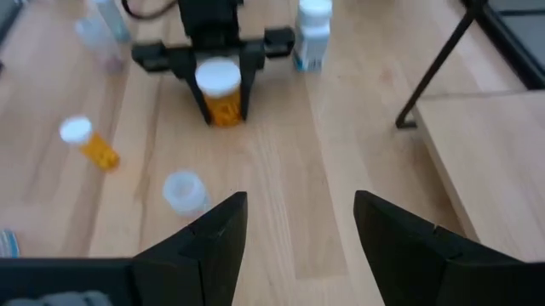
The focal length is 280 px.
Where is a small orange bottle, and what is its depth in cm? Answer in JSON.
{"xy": [78, 135], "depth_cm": 24.2}
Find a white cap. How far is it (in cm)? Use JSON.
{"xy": [218, 71], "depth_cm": 28.8}
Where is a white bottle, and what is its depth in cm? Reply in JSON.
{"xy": [312, 30], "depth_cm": 32.9}
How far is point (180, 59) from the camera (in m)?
0.30
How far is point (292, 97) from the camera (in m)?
0.35
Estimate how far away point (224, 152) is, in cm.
30.7
